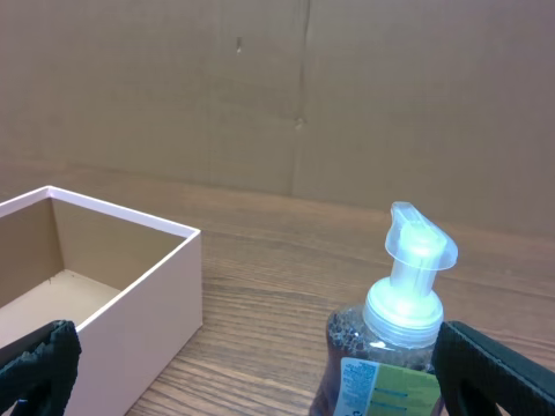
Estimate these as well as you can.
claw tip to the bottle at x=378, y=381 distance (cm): 15
